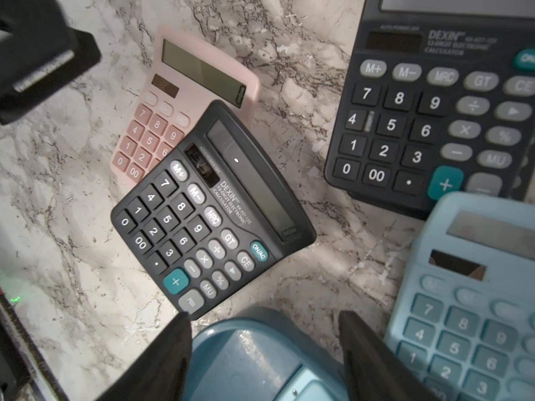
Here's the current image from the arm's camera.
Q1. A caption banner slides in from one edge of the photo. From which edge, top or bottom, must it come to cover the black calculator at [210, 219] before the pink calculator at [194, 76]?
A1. Bottom

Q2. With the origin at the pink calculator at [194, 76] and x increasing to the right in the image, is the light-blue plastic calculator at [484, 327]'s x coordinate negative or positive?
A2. Positive

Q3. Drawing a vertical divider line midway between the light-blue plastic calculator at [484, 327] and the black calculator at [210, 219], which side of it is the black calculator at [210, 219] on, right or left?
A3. Left

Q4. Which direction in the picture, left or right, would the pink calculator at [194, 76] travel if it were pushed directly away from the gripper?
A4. Left

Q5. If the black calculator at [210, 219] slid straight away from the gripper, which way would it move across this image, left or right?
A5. Left

